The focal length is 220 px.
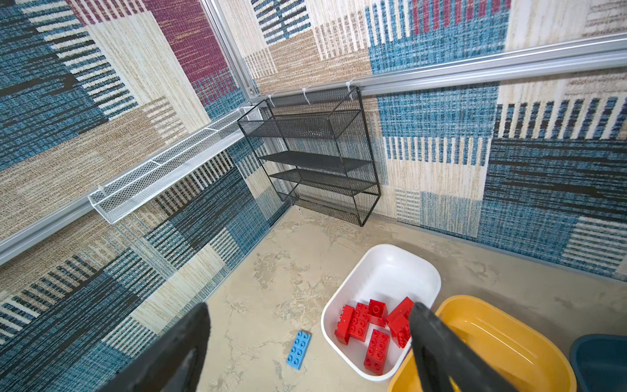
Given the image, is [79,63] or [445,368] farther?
[79,63]

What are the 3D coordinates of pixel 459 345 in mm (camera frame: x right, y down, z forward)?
(47, 45, 69)

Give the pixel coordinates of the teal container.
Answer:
(600,359)

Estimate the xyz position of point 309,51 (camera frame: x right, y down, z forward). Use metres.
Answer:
(-0.001, -0.313, 0.520)

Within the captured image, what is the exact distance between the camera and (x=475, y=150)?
0.44m

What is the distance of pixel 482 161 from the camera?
443 millimetres

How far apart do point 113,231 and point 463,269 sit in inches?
32.67

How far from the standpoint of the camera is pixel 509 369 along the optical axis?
35.4 cm

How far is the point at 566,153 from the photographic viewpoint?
359 mm

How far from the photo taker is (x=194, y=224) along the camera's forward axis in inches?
26.67

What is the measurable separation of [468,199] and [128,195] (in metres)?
0.78

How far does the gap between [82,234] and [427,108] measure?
0.80 metres

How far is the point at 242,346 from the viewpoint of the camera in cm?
53.1

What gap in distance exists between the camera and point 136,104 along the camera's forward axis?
0.53m

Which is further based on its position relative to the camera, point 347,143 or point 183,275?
point 183,275

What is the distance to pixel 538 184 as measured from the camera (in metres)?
0.41

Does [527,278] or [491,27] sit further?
[527,278]

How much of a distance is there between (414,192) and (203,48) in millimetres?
690
